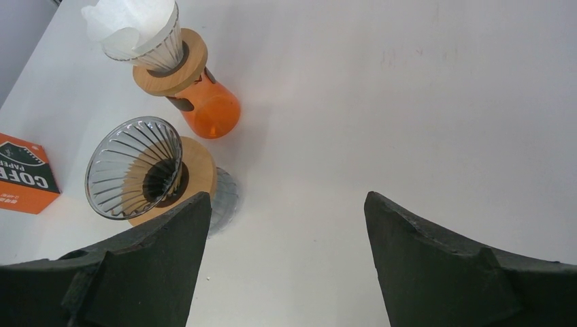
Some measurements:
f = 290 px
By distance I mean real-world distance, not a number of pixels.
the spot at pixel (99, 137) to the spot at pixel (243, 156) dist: 296 millimeters
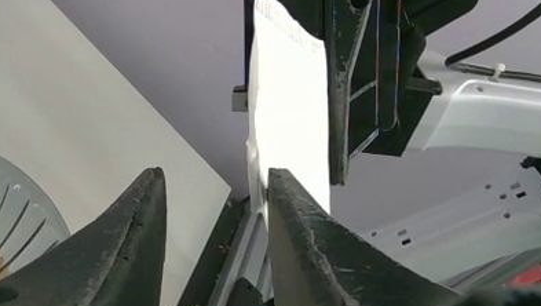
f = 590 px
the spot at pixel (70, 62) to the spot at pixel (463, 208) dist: 483 millimeters
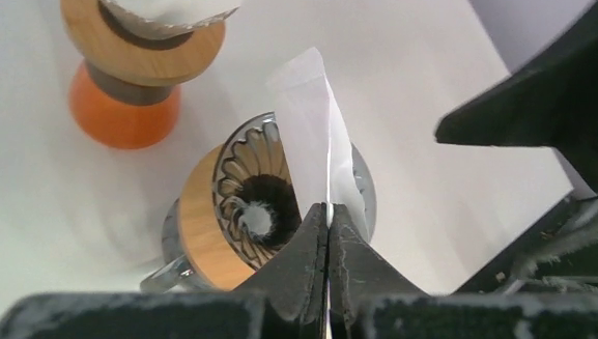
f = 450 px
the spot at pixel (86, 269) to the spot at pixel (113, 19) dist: 194 millimeters
